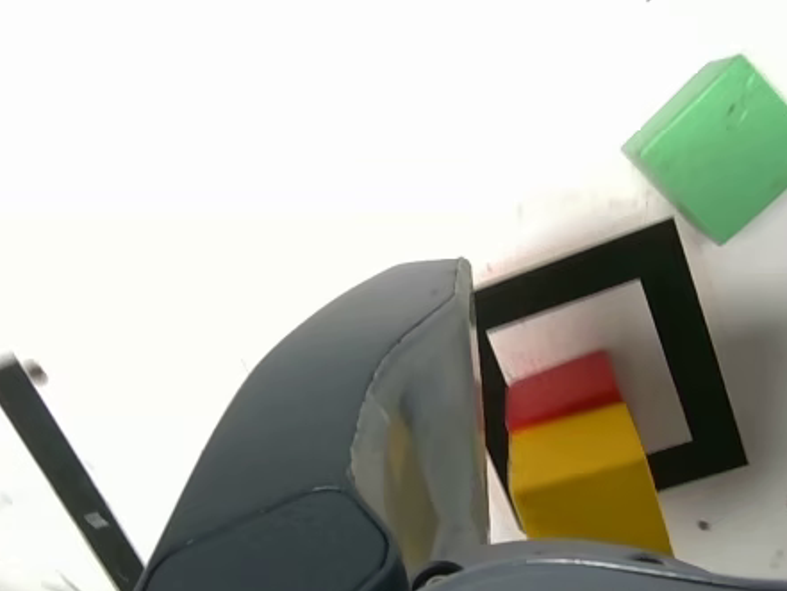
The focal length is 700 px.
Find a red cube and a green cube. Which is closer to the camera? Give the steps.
Red cube: pixel (563, 388), depth ≈ 25.5 cm
Green cube: pixel (723, 147), depth ≈ 20.5 cm
Compare the depths: 20.5 < 25.5
Closer to the camera: green cube
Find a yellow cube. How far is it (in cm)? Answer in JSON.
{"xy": [588, 474], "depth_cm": 20.7}
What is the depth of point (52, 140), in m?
0.262
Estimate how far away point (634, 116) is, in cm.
24.3
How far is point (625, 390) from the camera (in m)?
0.275
